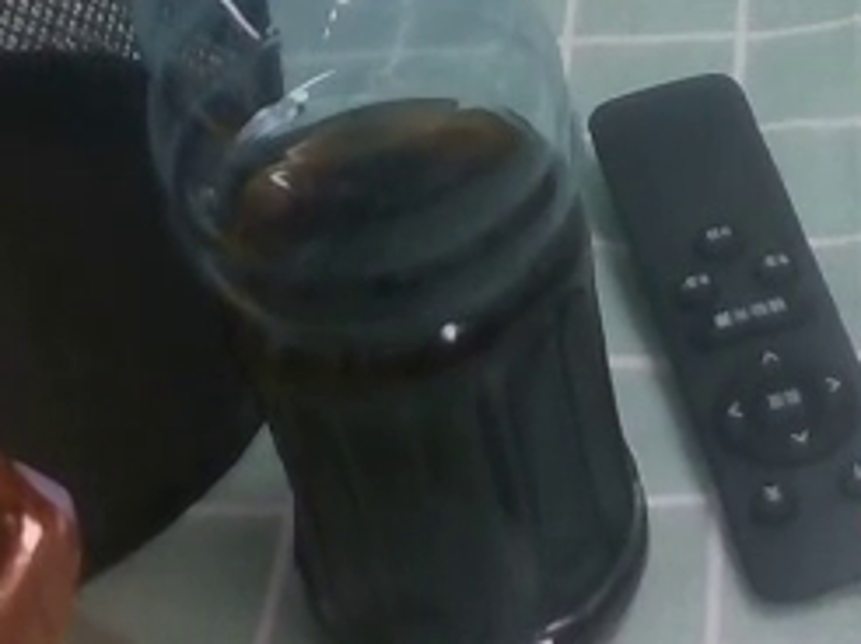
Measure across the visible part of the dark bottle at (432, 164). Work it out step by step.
Physical size ≈ 7.0 cm
Edge pixels: (191, 245), (573, 118)
Size in pixels = sqrt((573 - 191)^2 + (245 - 118)^2) = 403 px
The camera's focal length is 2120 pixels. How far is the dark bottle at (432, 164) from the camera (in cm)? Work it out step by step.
Depth = focal length * physical size / size in pixels = 2120 * 7.0 / 403 = 36.8 cm
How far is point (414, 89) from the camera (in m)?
0.344
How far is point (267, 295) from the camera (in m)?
0.357
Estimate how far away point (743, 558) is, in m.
0.456
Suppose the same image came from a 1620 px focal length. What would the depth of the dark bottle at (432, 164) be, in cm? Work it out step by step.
Depth = focal length * physical size / size in pixels = 1620 * 7.0 / 403 = 28.1 cm
